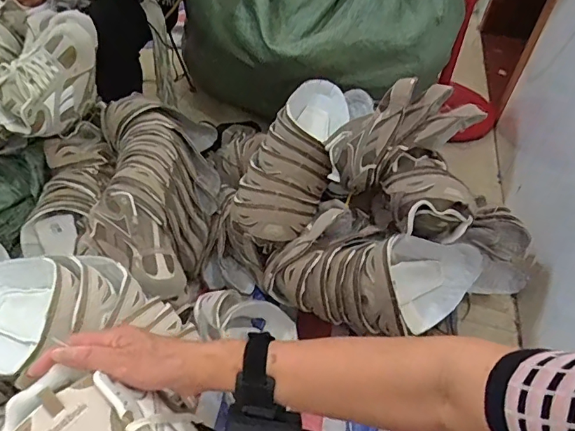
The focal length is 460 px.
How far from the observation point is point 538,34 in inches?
47.89

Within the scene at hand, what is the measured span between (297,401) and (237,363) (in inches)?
2.41

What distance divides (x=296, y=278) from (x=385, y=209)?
231 millimetres

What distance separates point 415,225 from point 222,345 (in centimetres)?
50.9

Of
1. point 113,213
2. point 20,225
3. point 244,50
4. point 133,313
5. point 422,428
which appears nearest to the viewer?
point 422,428

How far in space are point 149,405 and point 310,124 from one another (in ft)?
2.385

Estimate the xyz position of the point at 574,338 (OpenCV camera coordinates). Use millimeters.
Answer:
(536, 230, 879)

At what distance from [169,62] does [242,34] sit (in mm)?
248

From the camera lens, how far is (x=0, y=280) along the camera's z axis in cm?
72.5

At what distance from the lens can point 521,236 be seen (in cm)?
97.5

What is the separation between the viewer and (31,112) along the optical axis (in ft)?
2.760

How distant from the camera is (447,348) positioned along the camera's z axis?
366 millimetres

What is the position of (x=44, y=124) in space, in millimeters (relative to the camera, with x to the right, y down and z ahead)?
(-463, -173, 870)

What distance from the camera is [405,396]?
366 mm

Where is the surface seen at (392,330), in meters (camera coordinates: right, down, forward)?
(0.185, 0.204, 0.822)

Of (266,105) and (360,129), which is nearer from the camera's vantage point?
(360,129)

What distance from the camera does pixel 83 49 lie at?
85.1 cm

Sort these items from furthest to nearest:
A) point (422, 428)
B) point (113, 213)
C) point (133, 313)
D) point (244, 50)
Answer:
1. point (244, 50)
2. point (113, 213)
3. point (133, 313)
4. point (422, 428)

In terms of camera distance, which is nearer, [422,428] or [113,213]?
[422,428]

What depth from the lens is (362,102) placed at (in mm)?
1010

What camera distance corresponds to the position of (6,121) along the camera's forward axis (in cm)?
86.7

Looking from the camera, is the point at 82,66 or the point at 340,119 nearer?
the point at 82,66

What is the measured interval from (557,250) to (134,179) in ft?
2.894
